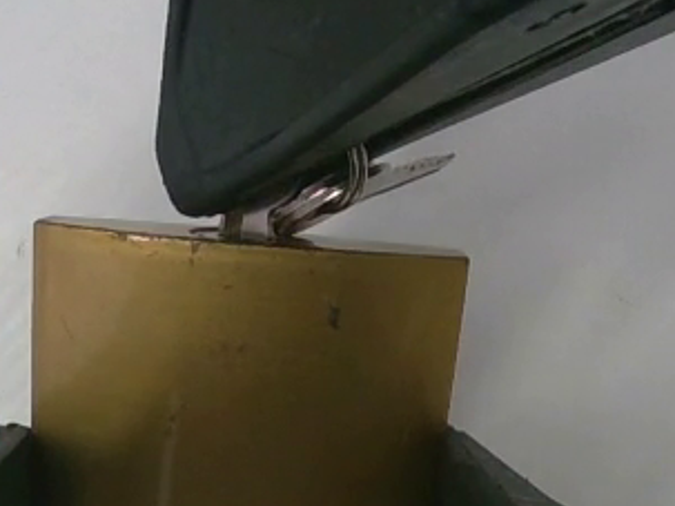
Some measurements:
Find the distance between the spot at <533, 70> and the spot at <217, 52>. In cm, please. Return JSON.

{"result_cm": 4.0}

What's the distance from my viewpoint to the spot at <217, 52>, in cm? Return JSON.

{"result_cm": 11.6}

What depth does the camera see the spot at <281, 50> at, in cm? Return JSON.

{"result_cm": 10.7}

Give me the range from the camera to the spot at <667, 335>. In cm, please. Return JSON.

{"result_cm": 21.4}

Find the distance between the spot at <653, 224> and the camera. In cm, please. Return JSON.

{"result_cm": 22.1}

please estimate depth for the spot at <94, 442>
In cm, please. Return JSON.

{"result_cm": 13.1}

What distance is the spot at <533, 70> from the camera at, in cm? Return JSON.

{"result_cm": 10.6}

